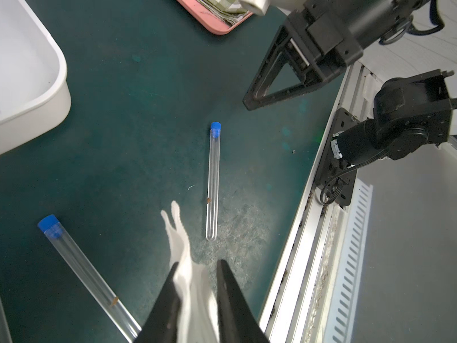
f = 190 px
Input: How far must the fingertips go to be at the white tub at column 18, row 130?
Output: approximately 0.219 m
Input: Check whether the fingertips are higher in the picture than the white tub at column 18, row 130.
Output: no
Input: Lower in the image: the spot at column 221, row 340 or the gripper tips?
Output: the spot at column 221, row 340
